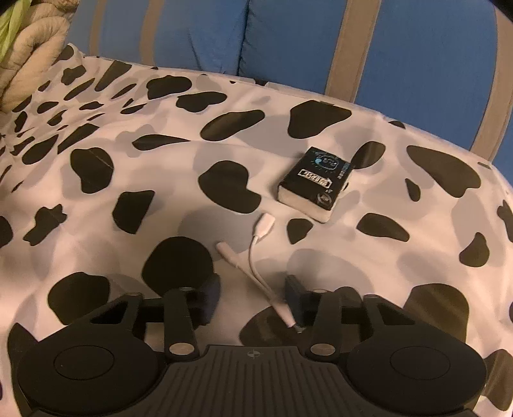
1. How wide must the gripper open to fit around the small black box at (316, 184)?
48 mm.
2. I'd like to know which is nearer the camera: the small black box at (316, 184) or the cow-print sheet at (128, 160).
The small black box.
